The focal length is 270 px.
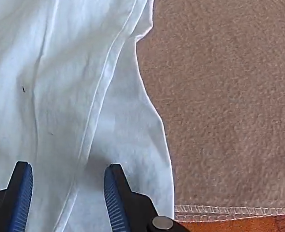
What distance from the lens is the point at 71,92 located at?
120 millimetres

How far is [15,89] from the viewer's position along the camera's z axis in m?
0.128

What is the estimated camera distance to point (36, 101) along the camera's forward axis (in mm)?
124

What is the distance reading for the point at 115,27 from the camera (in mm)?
133

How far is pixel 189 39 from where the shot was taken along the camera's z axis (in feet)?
0.463

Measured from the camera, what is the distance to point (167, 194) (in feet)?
0.389

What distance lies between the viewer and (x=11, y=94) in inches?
5.04

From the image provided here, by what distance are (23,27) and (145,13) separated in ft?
0.221

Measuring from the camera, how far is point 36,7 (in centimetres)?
13.6

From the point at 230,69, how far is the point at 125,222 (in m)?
0.092

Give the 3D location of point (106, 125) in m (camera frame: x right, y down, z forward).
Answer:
(-0.016, 0.004, 0.122)

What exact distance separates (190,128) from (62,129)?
6.1 centimetres

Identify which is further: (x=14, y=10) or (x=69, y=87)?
(x=14, y=10)

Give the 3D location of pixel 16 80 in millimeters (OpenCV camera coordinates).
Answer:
(-64, -18, 129)

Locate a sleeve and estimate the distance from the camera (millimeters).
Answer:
(62, 9), 137 millimeters

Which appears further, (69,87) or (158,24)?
(158,24)

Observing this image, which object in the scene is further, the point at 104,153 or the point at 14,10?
the point at 14,10

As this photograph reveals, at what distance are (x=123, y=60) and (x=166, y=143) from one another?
1.74 inches

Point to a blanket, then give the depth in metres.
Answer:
[283, 21], 0.138 metres
